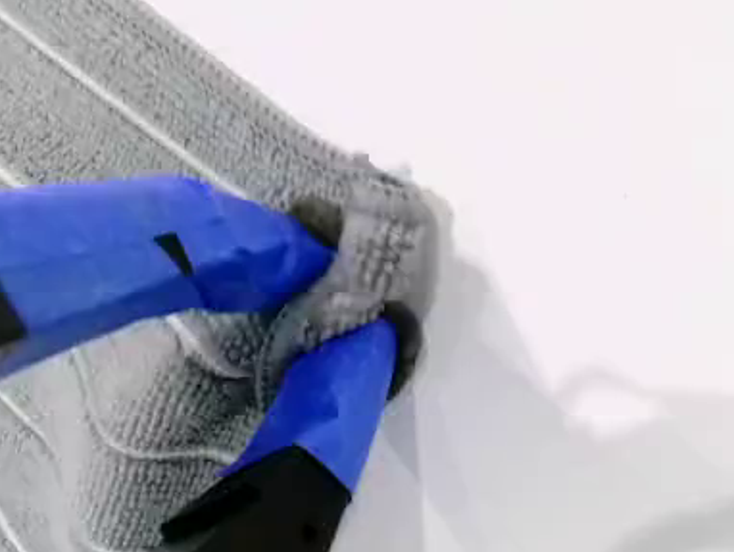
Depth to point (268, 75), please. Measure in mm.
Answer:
164 mm
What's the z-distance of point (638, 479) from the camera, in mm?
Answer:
145 mm
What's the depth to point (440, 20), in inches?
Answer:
5.9 in
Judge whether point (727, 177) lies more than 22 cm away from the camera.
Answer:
no
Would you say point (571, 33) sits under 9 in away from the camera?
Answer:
yes
